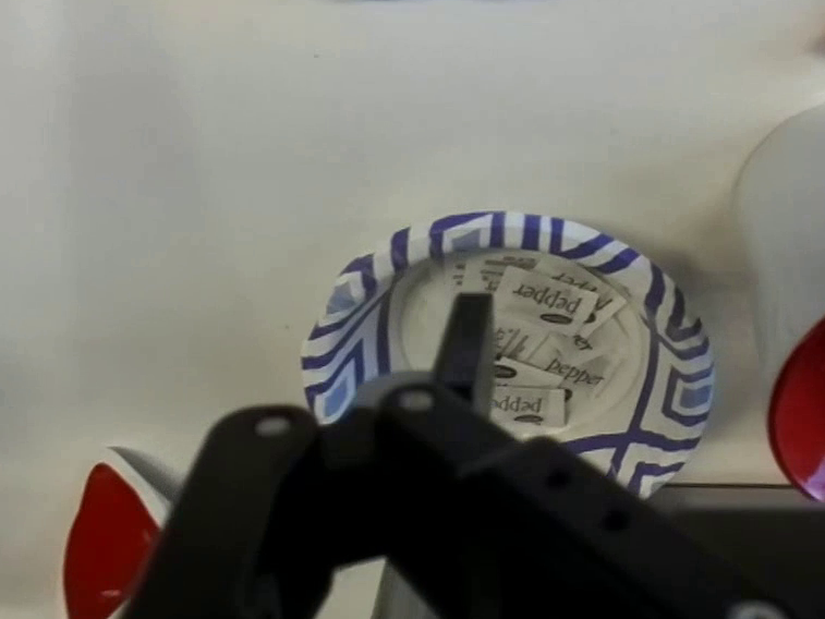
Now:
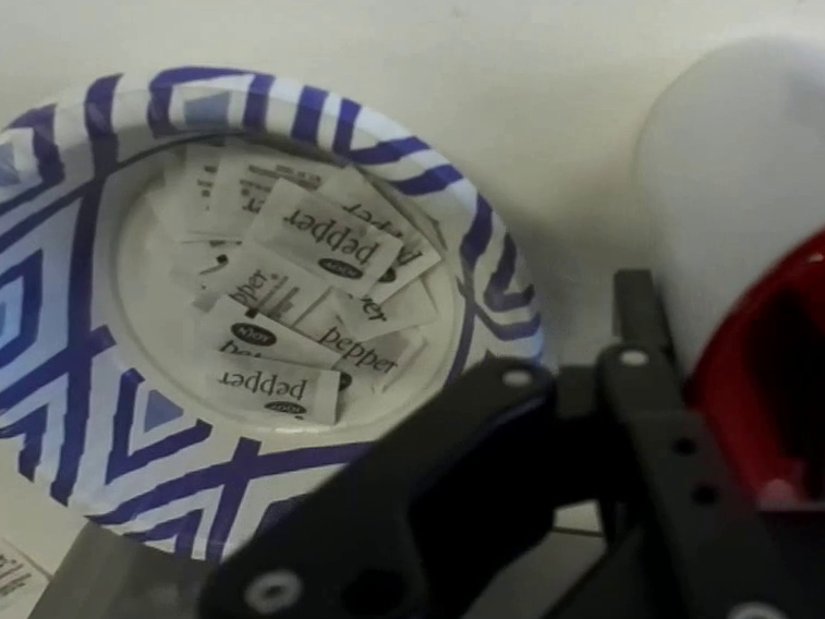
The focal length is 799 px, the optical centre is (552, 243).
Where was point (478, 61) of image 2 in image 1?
[634, 160]
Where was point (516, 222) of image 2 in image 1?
[671, 264]
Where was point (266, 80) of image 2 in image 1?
[500, 216]
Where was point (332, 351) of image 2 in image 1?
[556, 375]
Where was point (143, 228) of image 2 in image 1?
[419, 311]
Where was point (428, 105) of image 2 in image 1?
[593, 190]
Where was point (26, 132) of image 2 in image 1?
[357, 274]
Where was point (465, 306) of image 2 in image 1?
[650, 335]
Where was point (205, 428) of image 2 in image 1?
hidden
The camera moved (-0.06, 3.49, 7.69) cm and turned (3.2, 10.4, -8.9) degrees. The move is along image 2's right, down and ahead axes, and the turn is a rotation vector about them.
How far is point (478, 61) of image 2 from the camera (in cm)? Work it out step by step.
In image 1: (634, 160)
Lens distortion: small
Without the rotation = (634, 160) rotated by (-3.2, -10.4, 8.9) degrees = (497, 207)
Shift in y = 207 - 61 = 146 px
Pixels from centre = 207 - 243 = -36 px
Depth = (focal length · move down - pixels from centre · move ahead) / shift = (799 · 3.49 - (-36) · 7.69) / 146 = (2788.51 - (-276.84)) / 146 = 3065.35 / 146 = 21.0 cm
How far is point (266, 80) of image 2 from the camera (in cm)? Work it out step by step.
In image 1: (500, 216)
Lens distortion: small
Without the rotation = (500, 216) rotated by (-3.2, -10.4, 8.9) degrees = (353, 241)
Shift in y = 241 - 80 = 161 px
Pixels from centre = 241 - 243 = -2 px
Depth = (focal length · move down - pixels from centre · move ahead) / shift = (799 · 3.49 - (-2) · 7.69) / 161 = (2788.51 - (-15.38)) / 161 = 2803.89 / 161 = 17.4 cm
